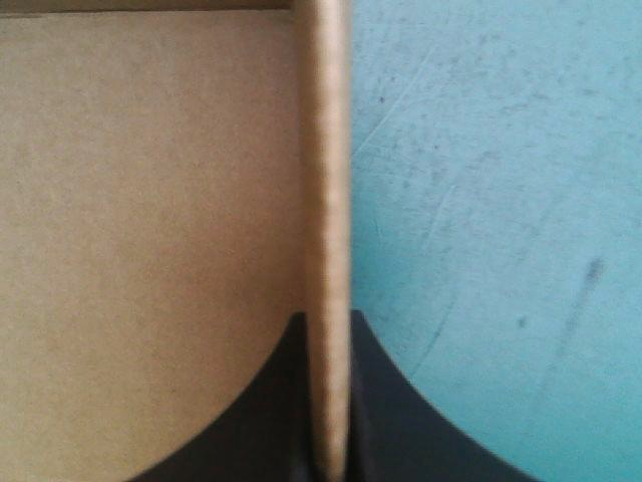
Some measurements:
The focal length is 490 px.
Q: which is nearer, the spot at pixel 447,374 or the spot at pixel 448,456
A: The spot at pixel 448,456
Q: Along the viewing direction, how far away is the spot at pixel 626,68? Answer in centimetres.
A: ~20.8 centimeters
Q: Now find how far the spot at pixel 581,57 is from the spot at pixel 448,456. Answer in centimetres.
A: ~19.6 centimeters
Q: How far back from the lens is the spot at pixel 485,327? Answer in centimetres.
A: ~22.1 centimeters
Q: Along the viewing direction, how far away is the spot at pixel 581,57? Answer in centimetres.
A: ~20.8 centimeters
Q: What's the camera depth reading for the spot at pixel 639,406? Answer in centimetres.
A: ~22.3 centimeters
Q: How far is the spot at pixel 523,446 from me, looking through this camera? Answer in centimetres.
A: ~22.5 centimeters
